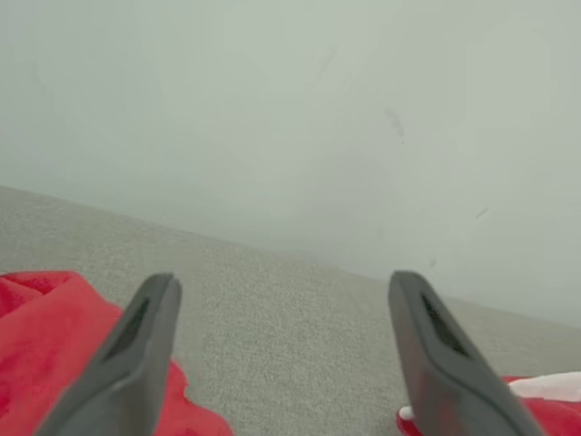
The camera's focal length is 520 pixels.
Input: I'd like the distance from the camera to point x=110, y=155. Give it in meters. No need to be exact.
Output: Estimated at 0.65 meters.
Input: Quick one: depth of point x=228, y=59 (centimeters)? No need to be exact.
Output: Around 60 centimeters.
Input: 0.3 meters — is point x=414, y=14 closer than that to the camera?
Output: no
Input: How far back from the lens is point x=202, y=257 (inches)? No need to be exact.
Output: I'd say 16 inches.
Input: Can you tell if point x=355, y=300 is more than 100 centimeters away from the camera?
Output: no
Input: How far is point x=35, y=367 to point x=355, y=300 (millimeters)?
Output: Estimated: 255 millimeters.
